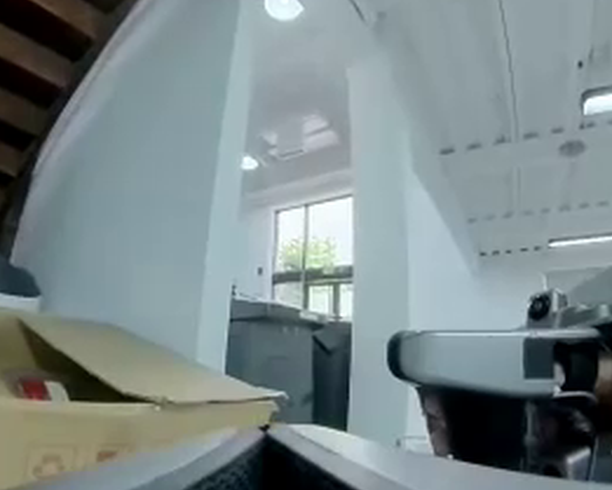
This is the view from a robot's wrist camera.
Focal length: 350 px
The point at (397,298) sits 1.4 m from the camera.
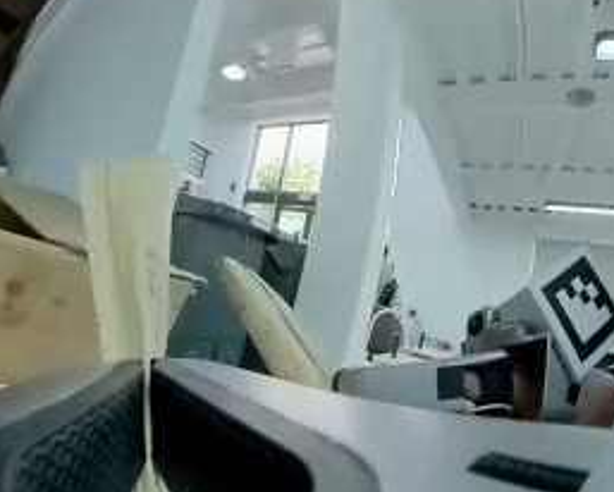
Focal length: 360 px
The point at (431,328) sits 6.0 m from the camera.
